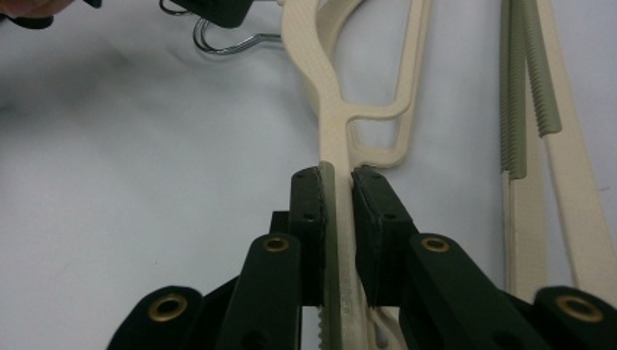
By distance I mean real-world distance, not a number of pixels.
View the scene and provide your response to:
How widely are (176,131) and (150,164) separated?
0.080ft

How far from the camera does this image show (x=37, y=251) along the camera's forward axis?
0.175 m

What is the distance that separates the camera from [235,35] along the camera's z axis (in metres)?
0.219

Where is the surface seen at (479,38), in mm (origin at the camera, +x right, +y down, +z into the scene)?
(101, -80, 184)

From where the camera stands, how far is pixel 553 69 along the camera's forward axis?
0.392 feet

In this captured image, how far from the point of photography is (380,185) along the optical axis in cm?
8.9

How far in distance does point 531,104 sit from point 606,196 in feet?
0.170

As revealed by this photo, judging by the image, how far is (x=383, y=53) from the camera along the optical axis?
0.191 metres

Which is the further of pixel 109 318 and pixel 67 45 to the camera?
pixel 67 45

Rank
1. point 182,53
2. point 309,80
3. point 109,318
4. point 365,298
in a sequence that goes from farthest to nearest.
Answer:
point 182,53, point 109,318, point 309,80, point 365,298

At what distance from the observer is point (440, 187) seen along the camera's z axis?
0.500 feet

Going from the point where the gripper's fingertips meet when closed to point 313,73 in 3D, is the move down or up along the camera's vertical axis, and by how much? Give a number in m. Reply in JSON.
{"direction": "up", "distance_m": 0.046}

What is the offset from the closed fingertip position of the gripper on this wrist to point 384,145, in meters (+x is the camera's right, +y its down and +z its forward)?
(0.032, -0.022, 0.054)

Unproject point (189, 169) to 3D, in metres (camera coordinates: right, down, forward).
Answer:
(-0.067, -0.003, 0.180)

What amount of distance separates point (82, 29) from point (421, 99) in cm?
26.6

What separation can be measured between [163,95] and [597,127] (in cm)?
24.3

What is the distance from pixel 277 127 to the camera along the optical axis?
0.598ft

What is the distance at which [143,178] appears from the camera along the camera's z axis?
0.183 meters

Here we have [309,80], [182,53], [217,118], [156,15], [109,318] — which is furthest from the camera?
[156,15]

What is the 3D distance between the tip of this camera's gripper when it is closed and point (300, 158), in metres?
0.063

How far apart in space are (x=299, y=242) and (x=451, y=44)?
171 millimetres

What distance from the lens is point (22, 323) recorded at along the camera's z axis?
0.159 m

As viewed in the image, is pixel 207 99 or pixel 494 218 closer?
pixel 494 218

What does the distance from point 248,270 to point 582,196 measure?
9.4 cm

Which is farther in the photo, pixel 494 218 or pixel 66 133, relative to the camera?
pixel 66 133

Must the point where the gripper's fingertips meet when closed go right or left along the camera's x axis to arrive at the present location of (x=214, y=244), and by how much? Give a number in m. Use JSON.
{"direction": "left", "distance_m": 0.056}

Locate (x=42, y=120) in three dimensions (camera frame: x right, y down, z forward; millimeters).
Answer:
(-183, -38, 217)
